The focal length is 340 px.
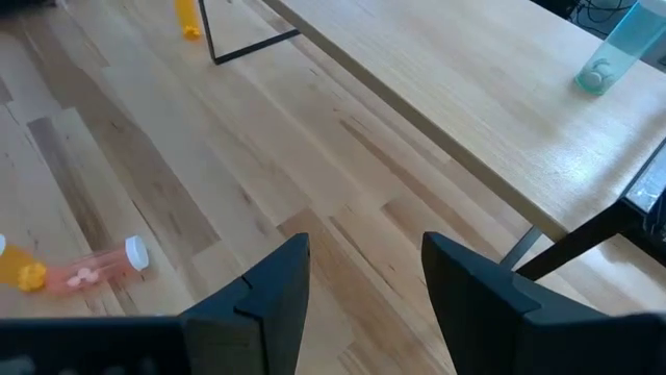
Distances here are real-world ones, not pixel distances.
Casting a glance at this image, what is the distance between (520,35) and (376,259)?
218 millimetres

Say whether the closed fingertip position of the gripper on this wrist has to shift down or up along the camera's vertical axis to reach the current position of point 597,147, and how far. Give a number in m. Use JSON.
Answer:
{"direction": "up", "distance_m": 0.043}

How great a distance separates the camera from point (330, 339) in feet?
0.85

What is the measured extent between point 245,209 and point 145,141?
134 millimetres

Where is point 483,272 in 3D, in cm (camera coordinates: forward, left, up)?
(7.6, -3.2, -1.9)

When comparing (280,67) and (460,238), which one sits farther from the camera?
(280,67)

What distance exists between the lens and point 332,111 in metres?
0.40

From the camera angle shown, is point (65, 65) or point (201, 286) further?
point (65, 65)

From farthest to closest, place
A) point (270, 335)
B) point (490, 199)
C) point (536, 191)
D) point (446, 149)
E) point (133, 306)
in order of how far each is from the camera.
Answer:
point (490, 199) > point (133, 306) > point (446, 149) > point (536, 191) > point (270, 335)

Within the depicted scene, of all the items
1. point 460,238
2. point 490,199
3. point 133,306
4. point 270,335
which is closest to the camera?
point 270,335

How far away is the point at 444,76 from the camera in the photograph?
0.22m

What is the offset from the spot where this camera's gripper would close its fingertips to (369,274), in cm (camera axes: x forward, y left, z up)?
(18.2, -1.5, -5.6)

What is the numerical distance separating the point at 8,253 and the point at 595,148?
38.8 cm

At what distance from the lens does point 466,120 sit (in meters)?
0.20

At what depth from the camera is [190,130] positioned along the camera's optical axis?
14.03 inches

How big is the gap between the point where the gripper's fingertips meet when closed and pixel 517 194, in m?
0.10

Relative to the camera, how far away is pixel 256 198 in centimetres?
32.0

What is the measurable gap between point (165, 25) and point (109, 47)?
77 mm

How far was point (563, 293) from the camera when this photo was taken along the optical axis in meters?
0.30

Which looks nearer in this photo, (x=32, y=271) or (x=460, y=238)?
(x=32, y=271)

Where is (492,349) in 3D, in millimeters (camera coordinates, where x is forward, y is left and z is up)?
(67, -31, -33)

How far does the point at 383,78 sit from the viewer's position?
212 mm

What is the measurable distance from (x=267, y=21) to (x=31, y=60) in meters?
0.29

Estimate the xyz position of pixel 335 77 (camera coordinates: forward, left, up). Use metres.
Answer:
(0.430, 0.006, 0.141)

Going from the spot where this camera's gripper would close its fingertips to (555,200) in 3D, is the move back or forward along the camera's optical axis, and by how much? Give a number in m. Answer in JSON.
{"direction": "forward", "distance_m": 0.063}

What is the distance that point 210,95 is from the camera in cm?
38.9

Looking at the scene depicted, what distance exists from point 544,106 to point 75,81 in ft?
1.52
